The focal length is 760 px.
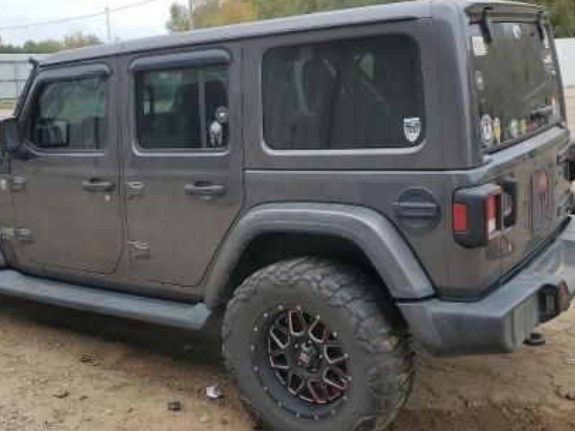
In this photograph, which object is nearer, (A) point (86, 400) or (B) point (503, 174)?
(B) point (503, 174)

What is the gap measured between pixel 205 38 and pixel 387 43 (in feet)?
3.22

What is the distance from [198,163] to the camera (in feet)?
12.3

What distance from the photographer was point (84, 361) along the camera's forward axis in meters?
4.47

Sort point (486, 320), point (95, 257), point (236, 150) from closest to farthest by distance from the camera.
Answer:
point (486, 320) → point (236, 150) → point (95, 257)

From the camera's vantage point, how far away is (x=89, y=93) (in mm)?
4283

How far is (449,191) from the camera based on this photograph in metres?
3.02

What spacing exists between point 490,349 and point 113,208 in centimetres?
215

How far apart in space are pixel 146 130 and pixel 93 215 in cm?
62

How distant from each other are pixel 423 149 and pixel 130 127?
171 cm

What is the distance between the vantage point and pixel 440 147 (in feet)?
9.97

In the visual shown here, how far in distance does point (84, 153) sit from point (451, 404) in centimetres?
241

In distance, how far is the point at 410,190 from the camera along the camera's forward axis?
122 inches

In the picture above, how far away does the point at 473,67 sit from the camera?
311 cm

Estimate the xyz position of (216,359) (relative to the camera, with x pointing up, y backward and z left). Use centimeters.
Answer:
(-87, -455, 43)

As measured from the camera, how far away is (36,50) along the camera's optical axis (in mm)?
68359

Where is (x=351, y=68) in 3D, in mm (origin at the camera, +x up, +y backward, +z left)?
(634, -3301, -273)

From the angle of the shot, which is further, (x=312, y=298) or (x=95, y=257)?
(x=95, y=257)

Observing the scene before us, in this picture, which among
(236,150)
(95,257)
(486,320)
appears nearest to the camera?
(486,320)

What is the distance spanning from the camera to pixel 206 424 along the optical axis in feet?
12.1

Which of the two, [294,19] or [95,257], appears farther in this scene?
[95,257]

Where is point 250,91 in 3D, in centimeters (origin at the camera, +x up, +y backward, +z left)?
(58, -356, 17)

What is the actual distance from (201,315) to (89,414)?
0.75m
